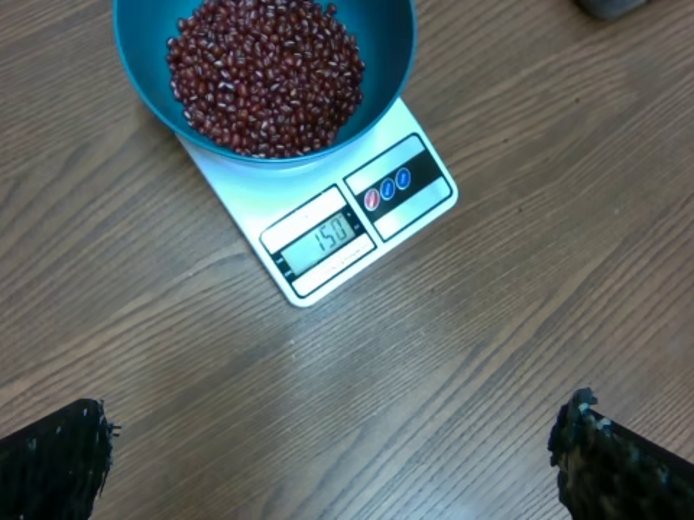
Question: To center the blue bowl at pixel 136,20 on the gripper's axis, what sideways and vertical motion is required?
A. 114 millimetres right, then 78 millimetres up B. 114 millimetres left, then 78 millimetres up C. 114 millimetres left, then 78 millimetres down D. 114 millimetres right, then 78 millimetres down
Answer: B.

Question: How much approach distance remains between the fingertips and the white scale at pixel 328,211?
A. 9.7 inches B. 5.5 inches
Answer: A.

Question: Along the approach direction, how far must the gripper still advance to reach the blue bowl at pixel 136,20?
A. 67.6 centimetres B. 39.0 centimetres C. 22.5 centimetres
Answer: C.

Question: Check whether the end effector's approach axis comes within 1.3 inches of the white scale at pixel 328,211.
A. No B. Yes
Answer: A.

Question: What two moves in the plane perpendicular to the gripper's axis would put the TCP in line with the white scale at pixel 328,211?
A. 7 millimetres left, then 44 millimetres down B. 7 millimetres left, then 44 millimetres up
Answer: A.

